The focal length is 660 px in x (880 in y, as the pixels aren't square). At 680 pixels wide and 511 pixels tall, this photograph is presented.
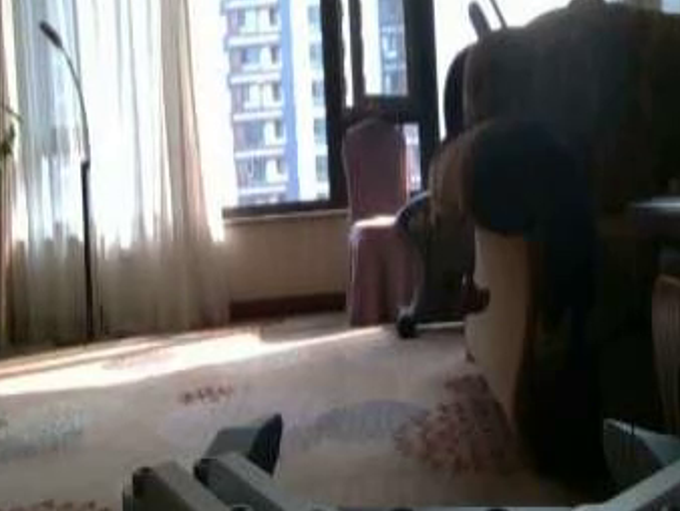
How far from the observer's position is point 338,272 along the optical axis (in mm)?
4089

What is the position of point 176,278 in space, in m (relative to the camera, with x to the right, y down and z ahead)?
(-0.978, 0.100, 4.056)

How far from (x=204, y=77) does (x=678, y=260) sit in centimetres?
345.0

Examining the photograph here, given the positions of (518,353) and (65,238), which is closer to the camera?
(518,353)

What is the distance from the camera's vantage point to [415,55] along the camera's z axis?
4181mm

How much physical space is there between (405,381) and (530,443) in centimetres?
89.4

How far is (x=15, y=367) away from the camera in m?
3.40

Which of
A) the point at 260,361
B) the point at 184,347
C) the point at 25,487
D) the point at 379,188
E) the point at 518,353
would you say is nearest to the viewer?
the point at 518,353

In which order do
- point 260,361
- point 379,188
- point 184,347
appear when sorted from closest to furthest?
point 260,361 < point 184,347 < point 379,188

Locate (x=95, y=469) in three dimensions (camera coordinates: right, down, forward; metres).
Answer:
(-0.682, 0.450, 1.927)

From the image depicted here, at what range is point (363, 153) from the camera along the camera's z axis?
400.9cm

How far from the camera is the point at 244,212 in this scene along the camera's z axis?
4146mm

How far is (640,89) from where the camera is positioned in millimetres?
2024

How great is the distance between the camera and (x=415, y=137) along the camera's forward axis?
13.751 ft

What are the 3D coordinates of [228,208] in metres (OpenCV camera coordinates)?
(-0.700, -0.230, 4.236)

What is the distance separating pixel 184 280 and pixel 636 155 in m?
2.81

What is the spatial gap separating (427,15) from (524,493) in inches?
123.38

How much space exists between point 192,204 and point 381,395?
6.926 ft

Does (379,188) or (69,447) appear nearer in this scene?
(69,447)

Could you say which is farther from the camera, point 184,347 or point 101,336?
point 101,336

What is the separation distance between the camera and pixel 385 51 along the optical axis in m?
4.19

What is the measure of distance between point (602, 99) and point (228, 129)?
2714mm

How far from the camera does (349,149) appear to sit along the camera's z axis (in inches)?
157.95
